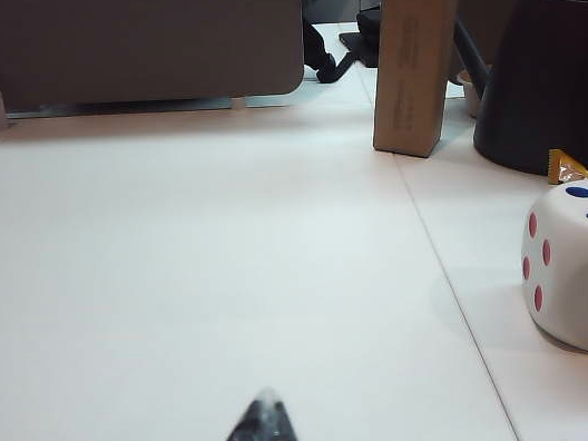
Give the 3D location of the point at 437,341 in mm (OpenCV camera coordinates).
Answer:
(91, 77, 323)

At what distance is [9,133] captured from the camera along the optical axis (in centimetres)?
72.4

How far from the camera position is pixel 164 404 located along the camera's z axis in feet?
0.958

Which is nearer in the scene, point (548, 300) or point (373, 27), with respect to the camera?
point (548, 300)

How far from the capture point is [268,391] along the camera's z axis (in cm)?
29.6

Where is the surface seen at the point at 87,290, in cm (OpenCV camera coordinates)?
(-15.5, 5.2, 39.1)

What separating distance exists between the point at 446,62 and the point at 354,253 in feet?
0.900

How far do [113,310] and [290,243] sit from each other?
0.486ft

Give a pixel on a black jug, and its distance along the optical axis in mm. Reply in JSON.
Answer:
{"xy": [547, 74], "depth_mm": 496}

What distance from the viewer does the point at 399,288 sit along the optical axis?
1.221ft

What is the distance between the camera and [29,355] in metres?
0.333

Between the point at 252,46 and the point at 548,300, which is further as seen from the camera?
the point at 252,46

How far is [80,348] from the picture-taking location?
337mm

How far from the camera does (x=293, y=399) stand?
0.950 feet

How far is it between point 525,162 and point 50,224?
0.482m

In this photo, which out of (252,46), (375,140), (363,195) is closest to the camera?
(363,195)

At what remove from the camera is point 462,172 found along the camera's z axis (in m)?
0.547

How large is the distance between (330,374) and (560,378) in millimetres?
133
